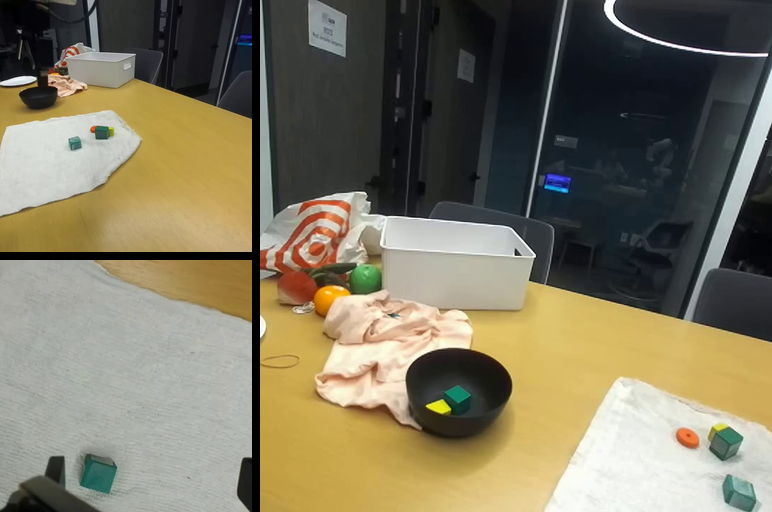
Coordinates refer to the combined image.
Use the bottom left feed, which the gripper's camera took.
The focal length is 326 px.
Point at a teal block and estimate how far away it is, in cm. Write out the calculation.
Pixel: (97, 475)
Endpoints: (95, 490), (102, 456)
Size in pixels = sqrt((102 - 95)^2 + (490 - 456)^2) = 35 px
Physical size: about 3.8 cm
Distance from the camera = focal length * physical size / size in pixels = 326 * 3.8 / 35 = 35.4 cm
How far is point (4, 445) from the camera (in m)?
0.37
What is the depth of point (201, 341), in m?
0.37
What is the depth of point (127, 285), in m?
0.35
